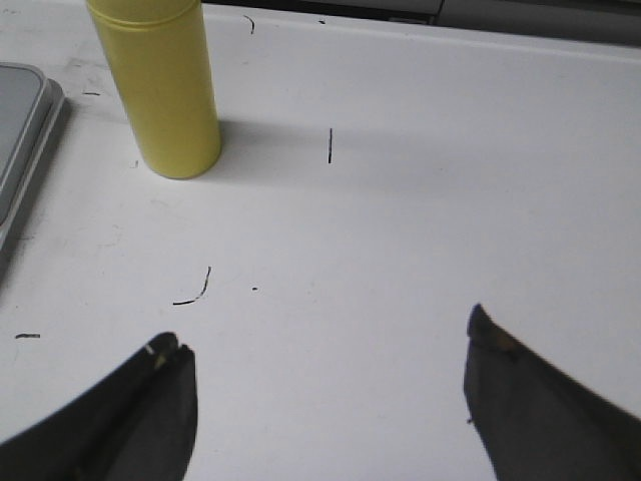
Question: In this image, how far are the gripper's fingertips from the cup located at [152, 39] in centimetres? Answer in a sentence.
Answer: Measured from the fingertips, the cup is 22.8 centimeters away.

